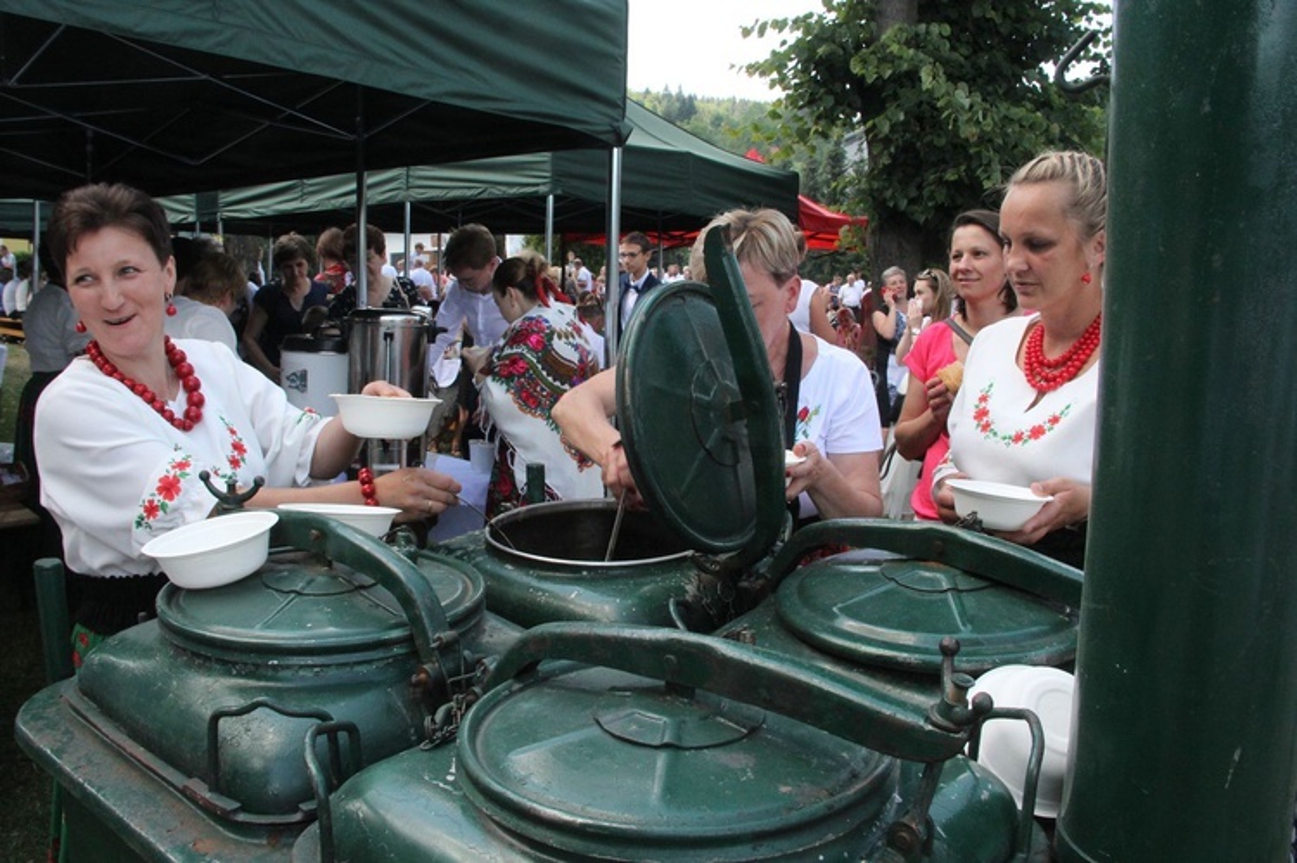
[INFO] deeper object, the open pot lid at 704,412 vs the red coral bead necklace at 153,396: red coral bead necklace
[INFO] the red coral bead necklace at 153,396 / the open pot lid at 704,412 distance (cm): 94.6
